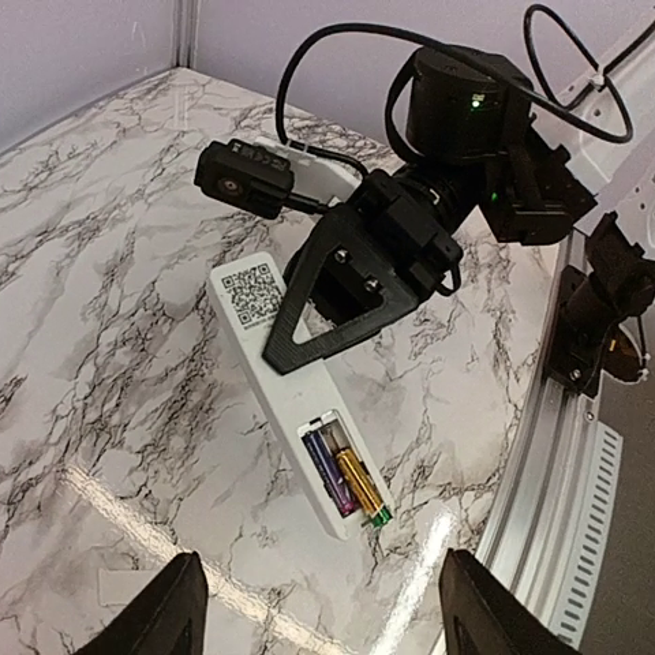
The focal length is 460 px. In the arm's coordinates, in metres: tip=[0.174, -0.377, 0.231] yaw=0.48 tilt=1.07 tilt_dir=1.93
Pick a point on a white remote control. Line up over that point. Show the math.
White remote control: at (261, 343)
Where the gripper would land: (251, 611)
Gap right in the image ≈ -0.013 m (as if seen from straight overhead; perspective puts the point's pixel right of the landing spot)
Gap up in the image ≈ 0.114 m
Image right, in the arm's axes = (cos(yaw), sin(yaw)) = (cos(0.48), sin(0.48)) = (0.887, 0.462)
Image up, in the arm's axes = (-sin(yaw), cos(yaw)) = (-0.462, 0.887)
Move = gap right × image right + gap up × image up = -0.013 × (0.887, 0.462) + 0.114 × (-0.462, 0.887) = (-0.064, 0.095) m
Target = tip + move = (0.174, -0.377) + (-0.064, 0.095) = (0.110, -0.282) m
Distance to move = √((-0.064)² + 0.095²) = 0.115 m
Already lined up (within 0.02 m)? 0.115 ≥ 0.02, so no
